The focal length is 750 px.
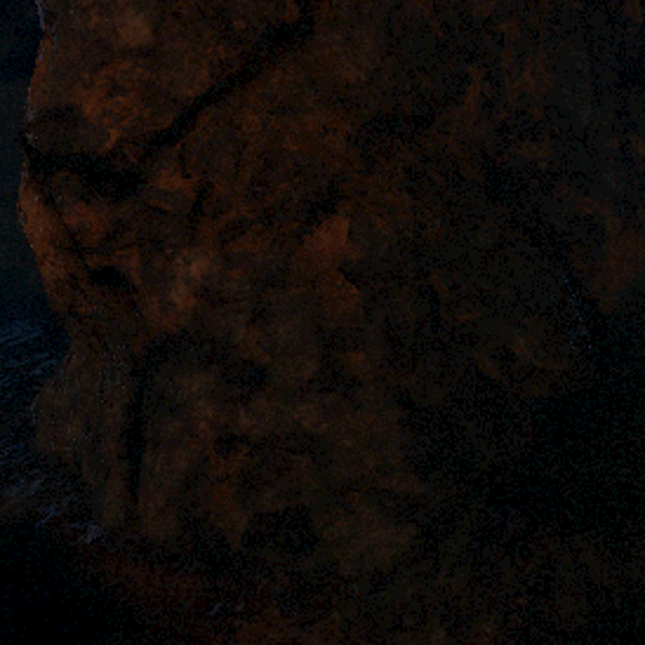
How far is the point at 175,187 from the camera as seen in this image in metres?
2.32

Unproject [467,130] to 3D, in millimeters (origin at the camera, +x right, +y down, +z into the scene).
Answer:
(581, -779, 3034)

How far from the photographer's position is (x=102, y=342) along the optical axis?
2.77 metres

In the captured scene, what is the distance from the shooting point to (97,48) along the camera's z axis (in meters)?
2.39

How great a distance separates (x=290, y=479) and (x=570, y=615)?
84cm

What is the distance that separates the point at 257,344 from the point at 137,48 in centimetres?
101

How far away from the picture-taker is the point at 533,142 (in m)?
3.36

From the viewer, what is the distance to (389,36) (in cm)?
262

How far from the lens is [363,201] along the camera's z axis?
242 cm

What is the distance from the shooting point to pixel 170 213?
7.69 feet

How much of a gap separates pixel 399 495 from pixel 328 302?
60 centimetres

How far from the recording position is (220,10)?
7.67 ft

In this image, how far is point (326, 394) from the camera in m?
2.30

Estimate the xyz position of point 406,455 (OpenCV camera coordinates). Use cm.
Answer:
(24, 38, 221)

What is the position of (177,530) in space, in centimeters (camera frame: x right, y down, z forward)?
(-45, 64, 236)
